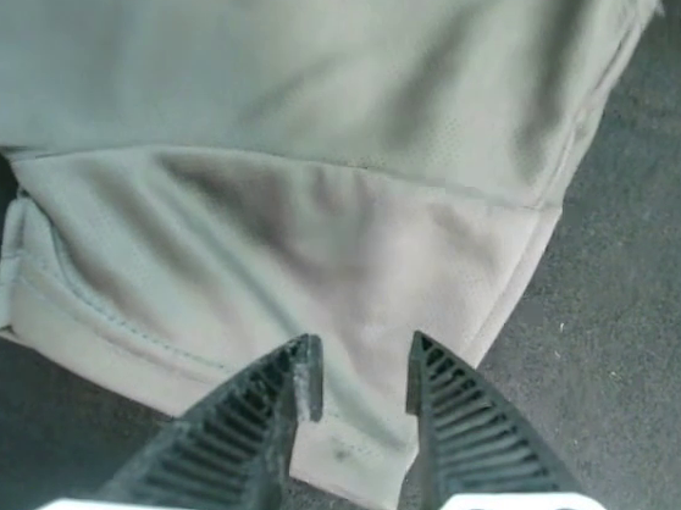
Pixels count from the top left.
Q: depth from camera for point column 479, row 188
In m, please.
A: 0.165 meters.
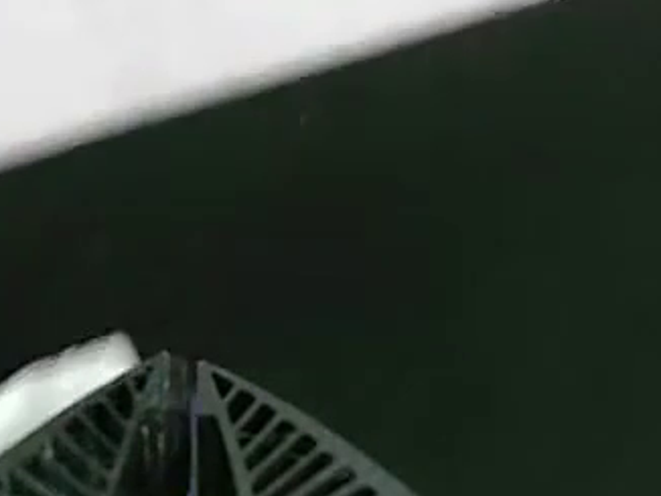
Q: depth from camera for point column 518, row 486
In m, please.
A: 0.282 meters.
